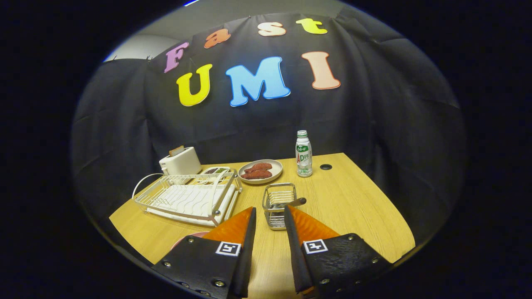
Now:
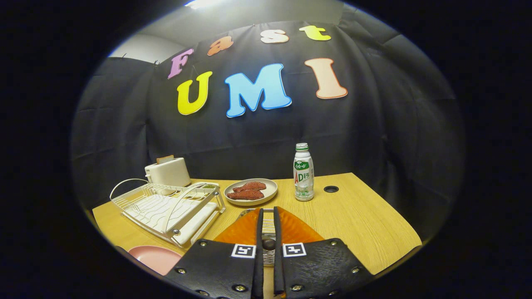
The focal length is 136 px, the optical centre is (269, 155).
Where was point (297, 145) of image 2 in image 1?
[298, 132]
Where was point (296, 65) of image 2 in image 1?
[294, 57]
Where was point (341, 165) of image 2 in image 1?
[334, 146]
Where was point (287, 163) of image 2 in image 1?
[288, 145]
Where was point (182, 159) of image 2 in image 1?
[192, 148]
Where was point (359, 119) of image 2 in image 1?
[350, 107]
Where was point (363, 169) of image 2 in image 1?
[354, 149]
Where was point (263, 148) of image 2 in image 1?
[266, 133]
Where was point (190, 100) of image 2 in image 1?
[192, 92]
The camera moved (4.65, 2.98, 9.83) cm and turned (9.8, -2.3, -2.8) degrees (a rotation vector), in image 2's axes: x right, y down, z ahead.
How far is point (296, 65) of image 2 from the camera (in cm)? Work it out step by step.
Same point in image 1: (294, 57)
Lens distortion: too large to triangulate
Estimated depth: about 56.6 cm
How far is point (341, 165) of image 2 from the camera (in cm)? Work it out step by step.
Same point in image 1: (334, 146)
Lens distortion: too large to triangulate
Estimated depth: about 59.5 cm
